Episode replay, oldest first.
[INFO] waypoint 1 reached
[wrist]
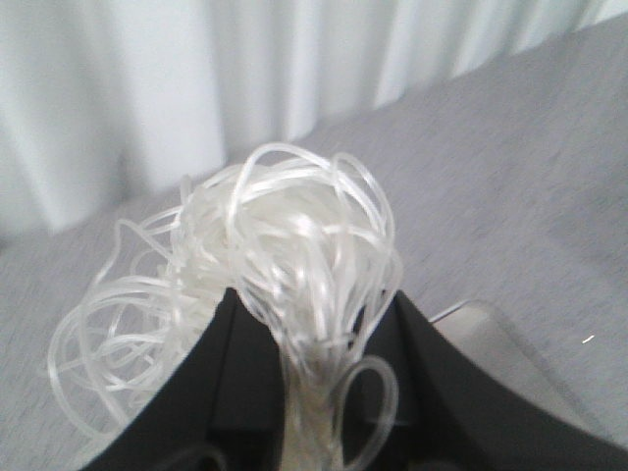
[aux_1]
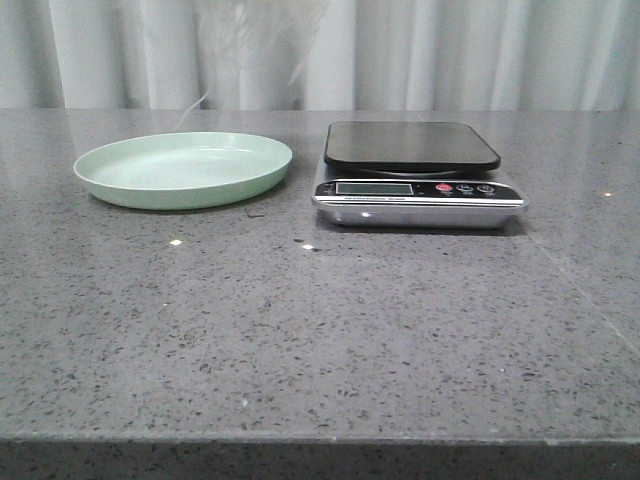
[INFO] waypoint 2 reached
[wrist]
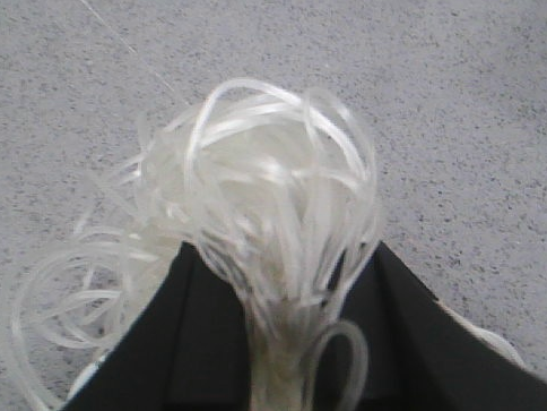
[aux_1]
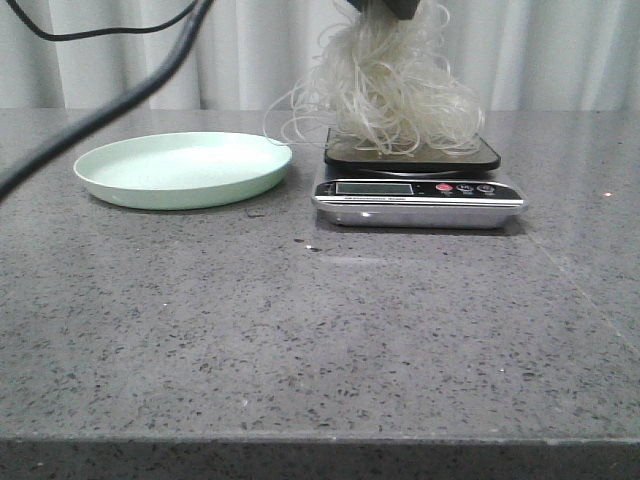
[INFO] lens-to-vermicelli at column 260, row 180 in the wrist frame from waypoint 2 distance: 11.5 cm.
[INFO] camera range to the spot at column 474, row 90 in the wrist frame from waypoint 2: 35.0 cm.
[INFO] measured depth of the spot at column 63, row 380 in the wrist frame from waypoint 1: 36.7 cm.
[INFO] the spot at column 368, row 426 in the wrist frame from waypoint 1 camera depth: 7.8 cm.
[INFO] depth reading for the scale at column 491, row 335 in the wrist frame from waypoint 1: 40.6 cm.
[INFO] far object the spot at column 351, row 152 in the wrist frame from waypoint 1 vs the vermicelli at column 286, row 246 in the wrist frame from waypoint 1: The spot at column 351, row 152 in the wrist frame from waypoint 1.
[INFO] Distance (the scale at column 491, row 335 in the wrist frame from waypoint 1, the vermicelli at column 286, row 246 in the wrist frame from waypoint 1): 34.5 cm.
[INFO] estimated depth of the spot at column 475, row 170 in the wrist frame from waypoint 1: 55.1 cm.
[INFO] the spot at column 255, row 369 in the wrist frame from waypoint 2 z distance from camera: 10.1 cm.
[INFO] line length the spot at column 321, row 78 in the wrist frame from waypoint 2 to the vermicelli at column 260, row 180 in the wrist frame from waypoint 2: 24.6 cm.
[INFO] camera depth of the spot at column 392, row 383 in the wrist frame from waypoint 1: 8.4 cm.
